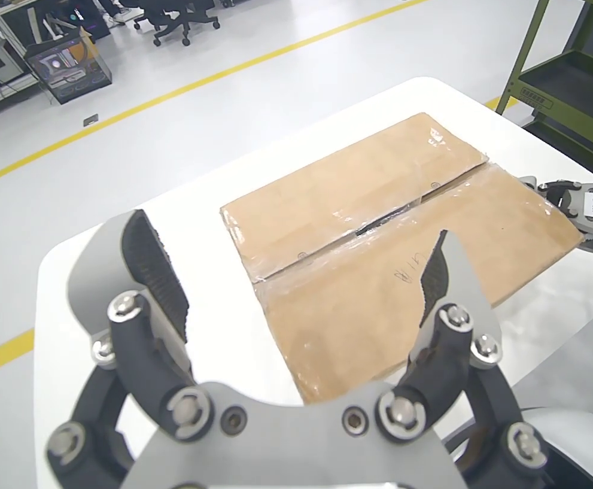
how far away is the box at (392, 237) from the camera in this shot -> 0.29 m
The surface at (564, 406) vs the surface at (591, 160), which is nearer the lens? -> The surface at (564, 406)
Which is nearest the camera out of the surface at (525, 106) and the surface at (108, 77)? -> The surface at (525, 106)
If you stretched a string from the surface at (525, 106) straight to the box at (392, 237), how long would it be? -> 1.76 m
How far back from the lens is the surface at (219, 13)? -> 2.79 m
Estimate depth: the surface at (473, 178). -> 0.32 m
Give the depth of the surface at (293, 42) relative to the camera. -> 2.20 m
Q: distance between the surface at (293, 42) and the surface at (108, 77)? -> 1.63 m
